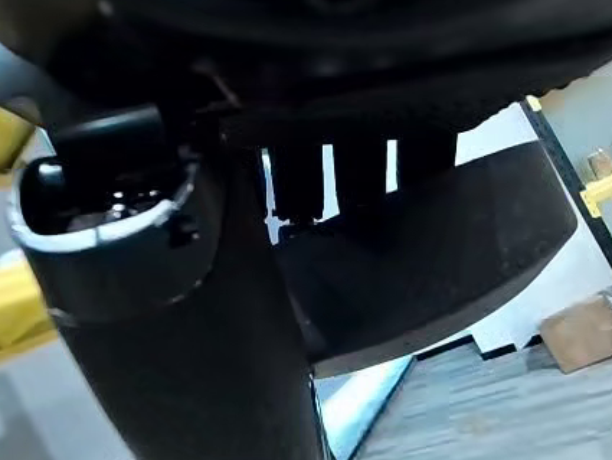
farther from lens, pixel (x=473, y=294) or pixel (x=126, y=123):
pixel (x=473, y=294)
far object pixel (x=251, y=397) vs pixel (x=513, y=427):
pixel (x=513, y=427)
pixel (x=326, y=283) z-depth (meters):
0.088
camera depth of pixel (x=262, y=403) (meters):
0.069
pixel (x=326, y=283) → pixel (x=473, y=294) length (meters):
0.032
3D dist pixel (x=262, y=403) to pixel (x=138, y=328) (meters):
0.023
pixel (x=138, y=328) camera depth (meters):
0.061
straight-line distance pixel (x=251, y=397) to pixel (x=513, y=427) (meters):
1.627
